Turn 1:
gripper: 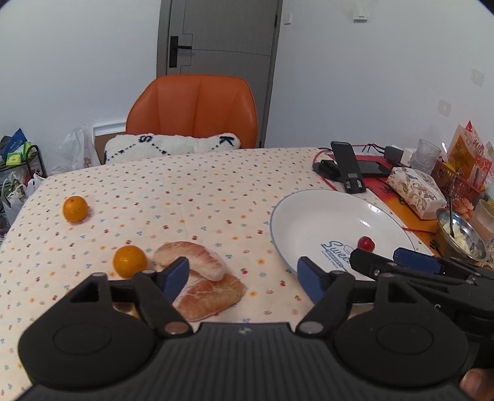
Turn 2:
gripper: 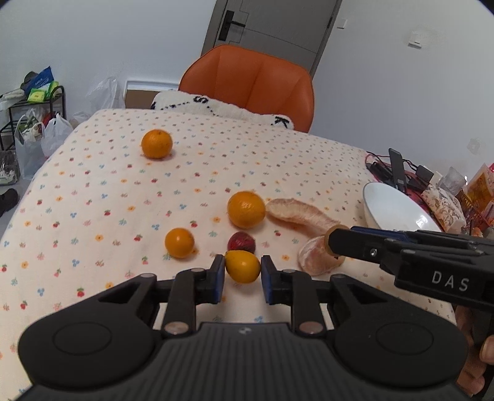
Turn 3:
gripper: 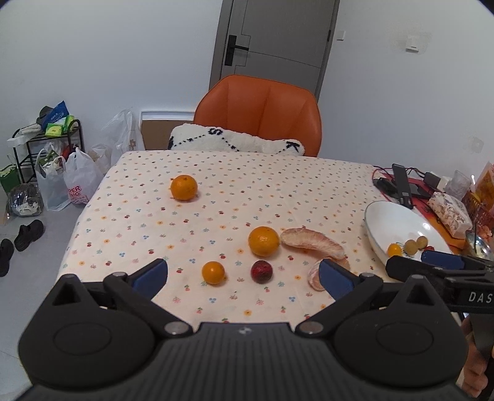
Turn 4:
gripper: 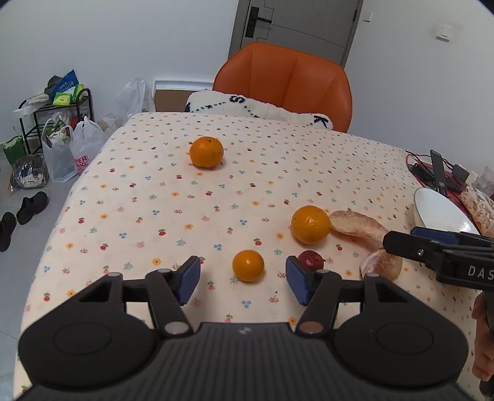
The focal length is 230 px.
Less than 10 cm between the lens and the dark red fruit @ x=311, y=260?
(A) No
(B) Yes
(A) No
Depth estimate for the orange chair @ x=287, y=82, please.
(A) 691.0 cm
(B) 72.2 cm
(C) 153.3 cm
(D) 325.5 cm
(B) 72.2 cm
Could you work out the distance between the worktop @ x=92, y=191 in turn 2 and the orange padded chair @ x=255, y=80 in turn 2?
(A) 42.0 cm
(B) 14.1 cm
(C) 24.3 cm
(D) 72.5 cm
(D) 72.5 cm
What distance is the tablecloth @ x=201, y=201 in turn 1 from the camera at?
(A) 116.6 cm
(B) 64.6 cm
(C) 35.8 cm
(C) 35.8 cm
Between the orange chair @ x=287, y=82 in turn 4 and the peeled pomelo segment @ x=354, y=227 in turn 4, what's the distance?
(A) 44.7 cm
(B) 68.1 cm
(B) 68.1 cm
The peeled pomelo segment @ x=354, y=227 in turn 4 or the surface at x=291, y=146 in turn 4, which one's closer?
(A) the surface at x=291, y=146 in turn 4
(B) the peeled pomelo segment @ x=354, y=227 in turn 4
(B) the peeled pomelo segment @ x=354, y=227 in turn 4
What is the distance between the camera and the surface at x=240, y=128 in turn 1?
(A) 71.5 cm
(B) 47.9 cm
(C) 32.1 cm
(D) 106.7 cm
(A) 71.5 cm
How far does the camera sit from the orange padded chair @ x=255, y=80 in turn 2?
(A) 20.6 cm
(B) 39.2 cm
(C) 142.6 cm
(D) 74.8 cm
(D) 74.8 cm
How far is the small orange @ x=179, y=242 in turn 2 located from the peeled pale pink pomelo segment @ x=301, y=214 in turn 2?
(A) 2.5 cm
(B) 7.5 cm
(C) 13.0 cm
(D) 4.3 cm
(C) 13.0 cm
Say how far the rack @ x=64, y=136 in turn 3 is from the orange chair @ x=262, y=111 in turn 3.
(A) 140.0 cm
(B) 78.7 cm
(A) 140.0 cm
